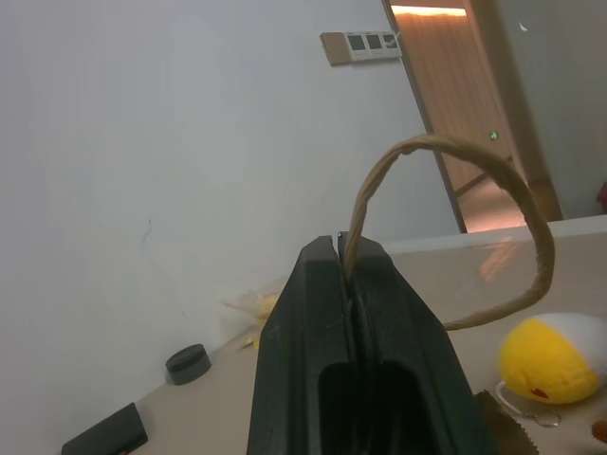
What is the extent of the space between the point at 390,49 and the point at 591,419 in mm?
1103

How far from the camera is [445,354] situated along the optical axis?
6.2 cm

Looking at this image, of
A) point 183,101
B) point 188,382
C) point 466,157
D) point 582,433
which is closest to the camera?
point 466,157

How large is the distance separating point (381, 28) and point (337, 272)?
1.234m

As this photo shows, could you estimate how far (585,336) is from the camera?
10.71 inches

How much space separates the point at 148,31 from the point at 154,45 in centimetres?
3.2

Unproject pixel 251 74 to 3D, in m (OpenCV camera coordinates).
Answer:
(-0.116, -0.345, 0.838)

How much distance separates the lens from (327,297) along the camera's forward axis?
0.217 feet

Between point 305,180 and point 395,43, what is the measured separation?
601mm

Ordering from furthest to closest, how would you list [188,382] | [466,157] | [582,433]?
[188,382]
[582,433]
[466,157]

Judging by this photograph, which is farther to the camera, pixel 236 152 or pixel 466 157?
pixel 236 152

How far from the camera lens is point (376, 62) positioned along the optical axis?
43.66 inches

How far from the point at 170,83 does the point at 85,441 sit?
646 mm

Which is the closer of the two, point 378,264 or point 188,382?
point 378,264

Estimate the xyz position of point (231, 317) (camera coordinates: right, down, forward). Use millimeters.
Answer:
(-138, 173, 721)

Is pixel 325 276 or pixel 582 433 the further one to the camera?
pixel 582 433

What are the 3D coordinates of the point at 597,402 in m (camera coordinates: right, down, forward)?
(0.211, 0.126, 0.265)

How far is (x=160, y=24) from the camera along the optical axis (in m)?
0.774

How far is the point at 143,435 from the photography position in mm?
475

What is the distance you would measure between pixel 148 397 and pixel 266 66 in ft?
2.351

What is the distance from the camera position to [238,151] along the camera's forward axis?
801mm

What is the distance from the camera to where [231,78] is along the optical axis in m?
0.815

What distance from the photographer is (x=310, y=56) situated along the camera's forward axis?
3.090ft
